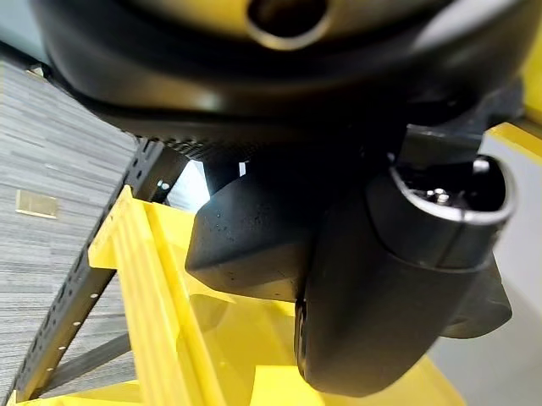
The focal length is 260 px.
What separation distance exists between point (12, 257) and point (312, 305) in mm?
902

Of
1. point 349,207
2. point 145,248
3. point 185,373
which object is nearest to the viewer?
point 349,207

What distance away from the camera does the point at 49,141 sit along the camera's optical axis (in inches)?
39.29

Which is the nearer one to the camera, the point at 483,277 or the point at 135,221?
the point at 483,277

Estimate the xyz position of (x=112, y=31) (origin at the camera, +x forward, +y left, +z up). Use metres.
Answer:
(0.042, 0.028, 0.030)

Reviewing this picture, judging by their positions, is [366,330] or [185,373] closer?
[366,330]

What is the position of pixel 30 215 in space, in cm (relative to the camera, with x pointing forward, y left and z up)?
(75.7, 74.1, -0.3)

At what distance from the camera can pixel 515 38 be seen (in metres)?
0.041

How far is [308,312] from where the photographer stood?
0.077 m

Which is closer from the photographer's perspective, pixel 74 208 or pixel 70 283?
pixel 70 283

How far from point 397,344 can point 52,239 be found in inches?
38.40

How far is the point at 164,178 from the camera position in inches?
9.25

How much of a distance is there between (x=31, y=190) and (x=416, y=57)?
1122 mm

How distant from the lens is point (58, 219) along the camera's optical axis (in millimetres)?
805

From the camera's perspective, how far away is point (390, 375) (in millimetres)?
72

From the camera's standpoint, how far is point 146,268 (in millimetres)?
170

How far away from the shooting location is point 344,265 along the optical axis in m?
0.062

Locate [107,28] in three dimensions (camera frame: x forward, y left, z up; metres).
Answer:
(0.041, 0.028, 0.030)

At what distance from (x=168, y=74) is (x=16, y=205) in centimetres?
103.4

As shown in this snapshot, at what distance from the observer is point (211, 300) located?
6.75 inches

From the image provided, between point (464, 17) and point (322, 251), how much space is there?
2.10 inches

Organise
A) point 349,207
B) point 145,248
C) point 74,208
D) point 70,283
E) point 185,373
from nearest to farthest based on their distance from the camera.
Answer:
point 349,207, point 185,373, point 145,248, point 70,283, point 74,208

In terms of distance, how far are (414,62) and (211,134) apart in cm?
4.2
